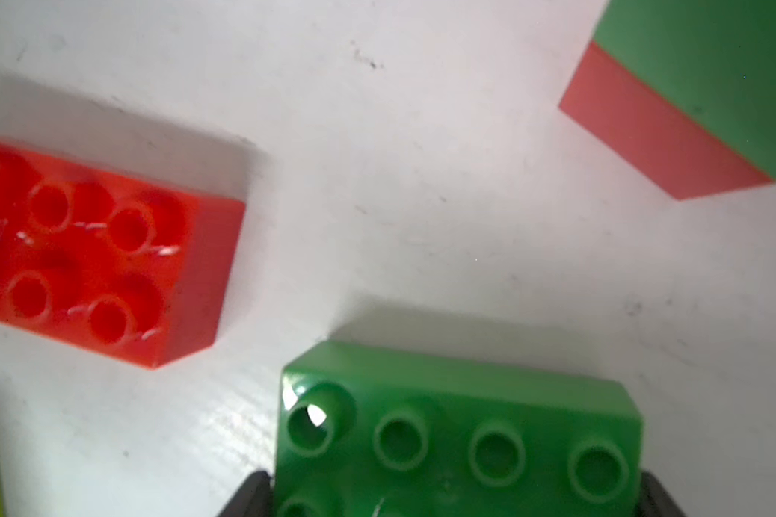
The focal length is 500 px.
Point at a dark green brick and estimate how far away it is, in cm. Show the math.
Location: (457, 489)
Opposite edges: (276, 448), (638, 501)
Apparent size = √((638 − 276)² + (501 − 448)²) = 366 px
Physical size ≈ 6.1 cm
Distance = focal length × physical size ÷ apparent size = 500 × 6.1 ÷ 366 = 8.3 cm
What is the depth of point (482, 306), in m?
0.11
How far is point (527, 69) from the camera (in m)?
0.11
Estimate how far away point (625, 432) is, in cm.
8.2
